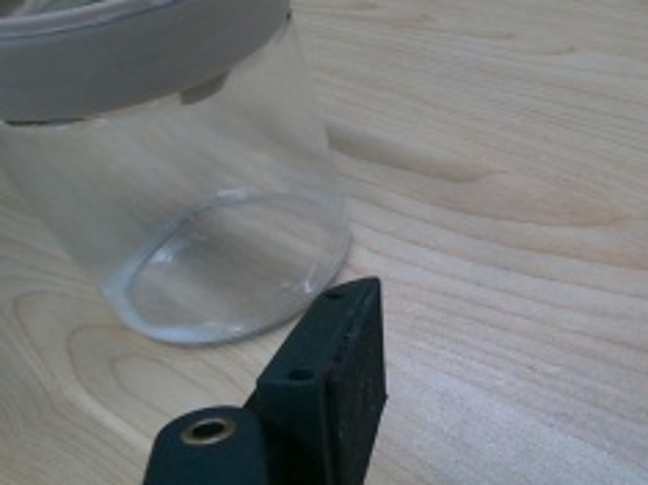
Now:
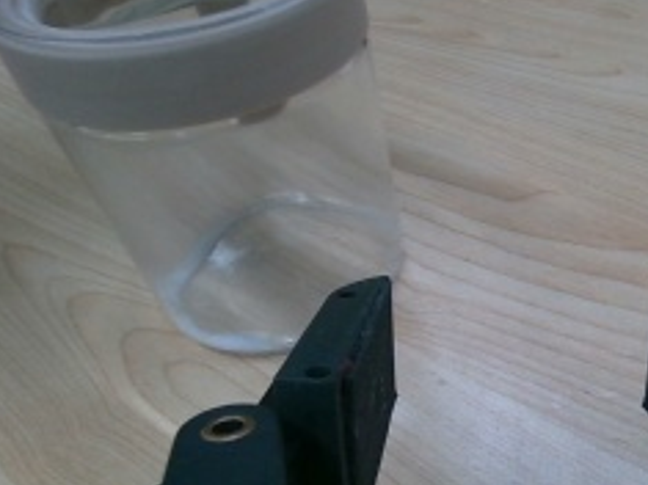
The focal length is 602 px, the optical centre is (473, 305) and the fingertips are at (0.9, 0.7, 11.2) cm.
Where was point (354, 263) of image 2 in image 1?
[302, 250]
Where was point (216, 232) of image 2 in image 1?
[165, 226]
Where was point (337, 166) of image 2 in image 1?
[275, 150]
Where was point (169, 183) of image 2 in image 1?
[99, 173]
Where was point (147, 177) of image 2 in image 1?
[74, 168]
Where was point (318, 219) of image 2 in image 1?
[264, 207]
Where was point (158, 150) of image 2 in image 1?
[82, 139]
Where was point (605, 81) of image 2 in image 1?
[558, 59]
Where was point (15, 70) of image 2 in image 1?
out of view
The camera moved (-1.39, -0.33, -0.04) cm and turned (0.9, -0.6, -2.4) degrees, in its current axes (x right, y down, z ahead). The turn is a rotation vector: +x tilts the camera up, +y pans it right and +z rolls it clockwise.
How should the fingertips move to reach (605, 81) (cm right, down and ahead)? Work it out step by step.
In image 1: (558, 59)
Lens distortion: small
With the camera's turn undone = (558, 59) rotated by (-0.9, 0.6, 2.4) degrees = (574, 73)
Disparity in x = 574 − 605 = -31 px
Pixels from centre = 574 − 473 = 101 px
Depth = (focal length × move right − pixels from centre × move ahead) ÷ disparity = (602 × (-1.39) − 101 × (-0.04)) ÷ (-31) = (-836.78 − (-4.04)) ÷ (-31) = -832.74 ÷ (-31) = 26.9 cm
Right of the camera = (x − centre x) × depth ÷ focal length = (605 − 473) × 26.9 ÷ 602 = 5.9 cm
Down from the camera = (y − centre y) × depth ÷ focal length = (81 − 305) × 26.9 ÷ 602 = -10.0 cm
Offset = (right, down, depth) − fingertips = (5.9, -10.0, 26.9) − (0.9, 0.7, 11.2) = (5.0, -10.7, 15.7) cm
Would closing now pinch that exact spot? no
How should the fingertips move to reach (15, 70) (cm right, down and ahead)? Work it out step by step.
In image 1: out of view, so can't triangulate
Estimated depth ≈ 11.9 cm
Right of the camera ≈ -9.2 cm
Down from the camera ≈ -4.7 cm
Offset = (right, down, depth) − fingertips = (-9.2, -4.7, 11.9) − (0.9, 0.7, 11.2) = (-10.1, -5.4, 0.7) cm
Would closing now pinch that exact spot? no
